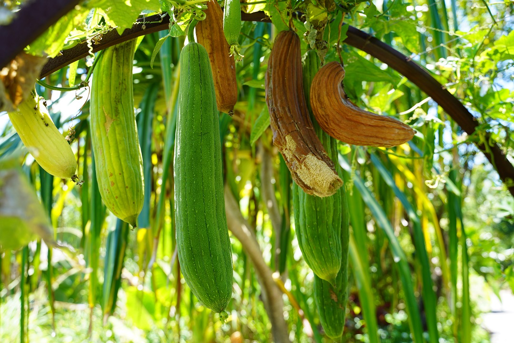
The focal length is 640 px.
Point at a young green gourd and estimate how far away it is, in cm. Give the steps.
Position in the image: (201, 185)
Edges: (191, 43), (209, 308)
Size in pixels = √((209 − 191)² + (308 − 43)²) = 266 px
Actual size ≈ 33.9 cm
Depth = focal length × actual size / size in pixels = 640 × 33.9 / 266 = 81.6 cm
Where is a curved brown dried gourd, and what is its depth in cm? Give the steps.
Position in the image: (296, 120)
Edges: (277, 35), (316, 194)
Size in pixels = √((316 − 277)² + (194 − 35)²) = 164 px
Actual size ≈ 22.7 cm
Depth = focal length × actual size / size in pixels = 640 × 22.7 / 164 = 88.6 cm
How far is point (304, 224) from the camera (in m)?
0.943
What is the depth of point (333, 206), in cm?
95.1
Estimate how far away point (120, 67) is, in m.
0.951
